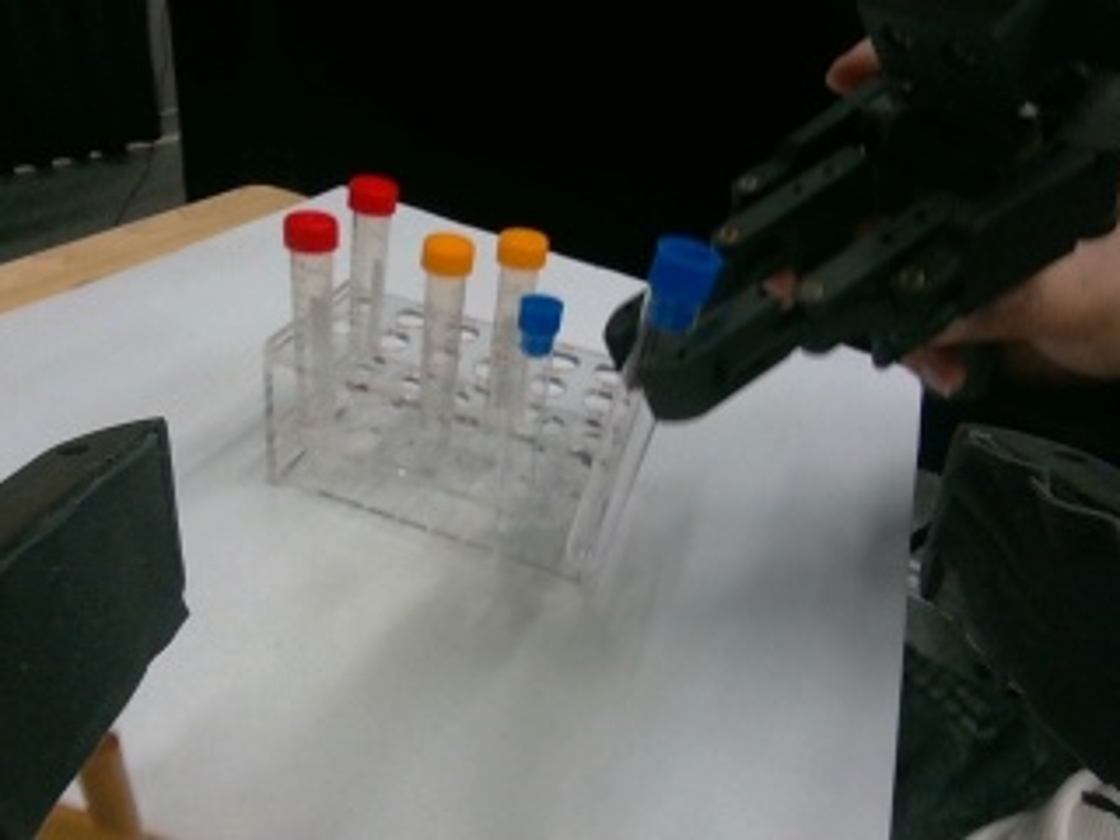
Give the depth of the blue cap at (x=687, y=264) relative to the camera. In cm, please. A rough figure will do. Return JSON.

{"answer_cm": 18}

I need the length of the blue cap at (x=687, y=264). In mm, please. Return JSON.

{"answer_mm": 24}

